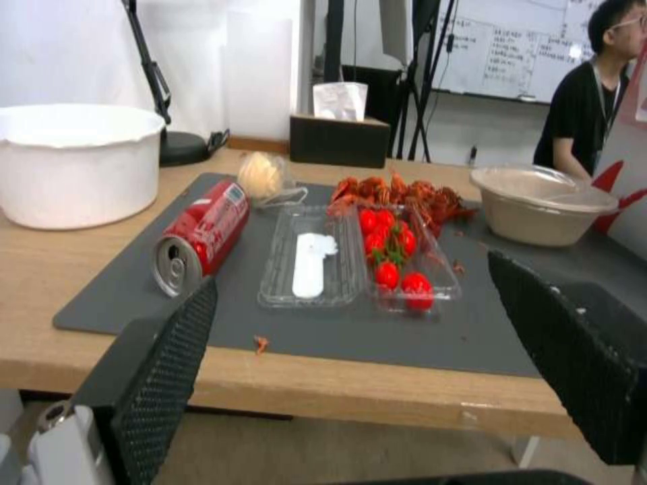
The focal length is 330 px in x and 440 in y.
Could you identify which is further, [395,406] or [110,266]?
[110,266]

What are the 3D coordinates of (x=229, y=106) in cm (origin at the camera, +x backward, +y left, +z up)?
(-82.4, 22.6, 26.5)

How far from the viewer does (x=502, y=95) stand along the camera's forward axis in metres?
2.564

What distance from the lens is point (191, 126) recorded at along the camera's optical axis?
864 mm

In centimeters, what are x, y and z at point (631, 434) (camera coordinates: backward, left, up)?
(-7.5, -7.1, -3.2)

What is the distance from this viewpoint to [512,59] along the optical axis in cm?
247.7

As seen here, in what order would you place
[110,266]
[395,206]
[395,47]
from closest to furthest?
[110,266], [395,206], [395,47]

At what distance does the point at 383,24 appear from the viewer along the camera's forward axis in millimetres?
1518

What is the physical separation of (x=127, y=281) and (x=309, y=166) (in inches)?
18.34

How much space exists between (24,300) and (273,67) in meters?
0.610

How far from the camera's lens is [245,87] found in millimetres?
808

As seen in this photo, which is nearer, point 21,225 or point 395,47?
point 21,225

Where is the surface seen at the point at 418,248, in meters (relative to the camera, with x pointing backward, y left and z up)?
(-0.462, -0.136, 0.000)

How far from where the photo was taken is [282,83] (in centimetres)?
80.1

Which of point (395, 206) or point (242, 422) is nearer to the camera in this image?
point (395, 206)

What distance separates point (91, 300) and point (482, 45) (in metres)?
2.810

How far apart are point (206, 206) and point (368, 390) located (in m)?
0.245

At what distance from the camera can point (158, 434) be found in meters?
0.087

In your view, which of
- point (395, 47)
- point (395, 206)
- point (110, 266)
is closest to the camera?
point (110, 266)

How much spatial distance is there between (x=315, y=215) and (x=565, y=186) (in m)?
0.411

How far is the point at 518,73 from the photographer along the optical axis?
8.234ft

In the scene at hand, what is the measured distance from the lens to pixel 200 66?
2.686 feet

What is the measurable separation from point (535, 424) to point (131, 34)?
0.960 m
